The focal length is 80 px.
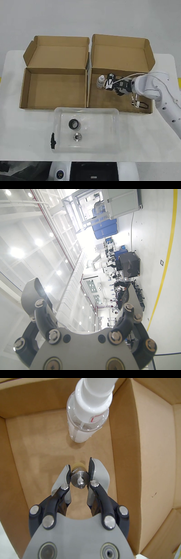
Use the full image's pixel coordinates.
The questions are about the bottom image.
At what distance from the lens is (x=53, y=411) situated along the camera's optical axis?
145mm

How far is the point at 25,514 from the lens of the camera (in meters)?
0.155

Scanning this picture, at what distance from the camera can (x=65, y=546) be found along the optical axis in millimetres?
46

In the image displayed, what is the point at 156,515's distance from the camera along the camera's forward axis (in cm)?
18.8

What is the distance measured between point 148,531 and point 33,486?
0.261 m

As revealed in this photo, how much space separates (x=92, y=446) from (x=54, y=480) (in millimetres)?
109

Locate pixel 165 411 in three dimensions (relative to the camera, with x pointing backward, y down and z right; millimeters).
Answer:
(-171, -125, 164)

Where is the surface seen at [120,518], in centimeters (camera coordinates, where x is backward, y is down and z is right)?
(-6.9, 4.1, 2.4)

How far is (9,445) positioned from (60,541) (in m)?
0.186

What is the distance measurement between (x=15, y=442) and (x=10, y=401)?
7.2cm

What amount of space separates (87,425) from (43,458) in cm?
12.8

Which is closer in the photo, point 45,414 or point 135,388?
point 135,388

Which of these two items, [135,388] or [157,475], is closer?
[135,388]

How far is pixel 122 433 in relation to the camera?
14.7 centimetres

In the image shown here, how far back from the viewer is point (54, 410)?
0.144 m

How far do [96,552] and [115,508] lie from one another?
1.54 inches

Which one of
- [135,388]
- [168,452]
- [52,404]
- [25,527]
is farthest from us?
[168,452]

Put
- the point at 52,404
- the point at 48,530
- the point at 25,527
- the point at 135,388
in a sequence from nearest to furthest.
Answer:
the point at 48,530, the point at 135,388, the point at 52,404, the point at 25,527

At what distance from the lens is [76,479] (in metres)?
0.109

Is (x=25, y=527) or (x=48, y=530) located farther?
(x=25, y=527)

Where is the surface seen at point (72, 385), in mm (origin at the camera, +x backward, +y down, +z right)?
(-99, -113, -24)

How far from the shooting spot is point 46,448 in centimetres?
15.5

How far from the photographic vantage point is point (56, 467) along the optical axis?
166 mm
